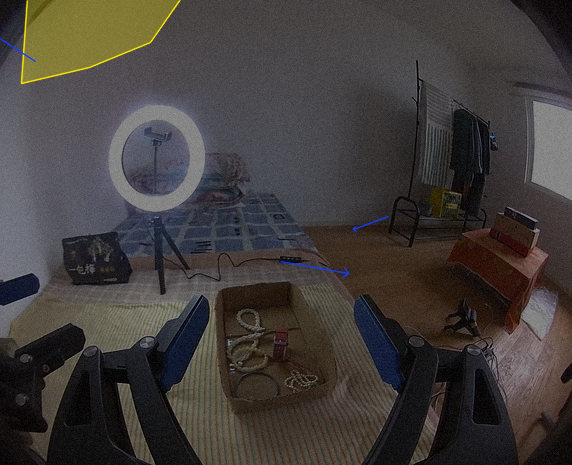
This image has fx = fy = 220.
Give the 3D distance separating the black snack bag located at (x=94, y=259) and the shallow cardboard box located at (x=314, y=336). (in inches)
24.7 in

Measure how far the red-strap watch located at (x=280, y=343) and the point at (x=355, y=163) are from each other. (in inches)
71.9 in

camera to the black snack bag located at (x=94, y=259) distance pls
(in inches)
18.6 in

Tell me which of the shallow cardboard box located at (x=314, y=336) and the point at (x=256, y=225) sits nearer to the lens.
The shallow cardboard box located at (x=314, y=336)

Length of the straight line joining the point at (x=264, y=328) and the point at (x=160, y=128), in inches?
19.6 in

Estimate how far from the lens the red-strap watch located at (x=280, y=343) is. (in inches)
12.9 in

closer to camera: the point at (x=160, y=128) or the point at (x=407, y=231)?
The point at (x=160, y=128)

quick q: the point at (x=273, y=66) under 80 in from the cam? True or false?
True

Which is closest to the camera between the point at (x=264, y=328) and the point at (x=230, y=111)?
The point at (x=264, y=328)

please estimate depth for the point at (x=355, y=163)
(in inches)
71.3 in

